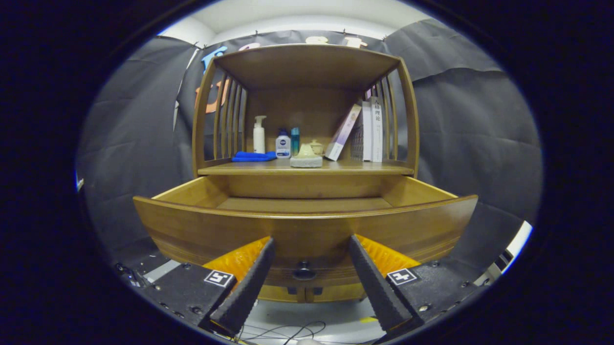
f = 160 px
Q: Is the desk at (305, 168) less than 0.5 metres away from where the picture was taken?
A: yep
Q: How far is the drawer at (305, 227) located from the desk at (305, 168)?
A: about 0.212 metres
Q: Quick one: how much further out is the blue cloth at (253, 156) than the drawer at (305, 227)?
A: about 0.381 metres
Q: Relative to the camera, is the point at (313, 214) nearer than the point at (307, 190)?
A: yep
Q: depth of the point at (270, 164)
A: about 0.426 metres
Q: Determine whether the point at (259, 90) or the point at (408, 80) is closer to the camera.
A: the point at (408, 80)
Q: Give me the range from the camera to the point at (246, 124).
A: about 0.638 metres
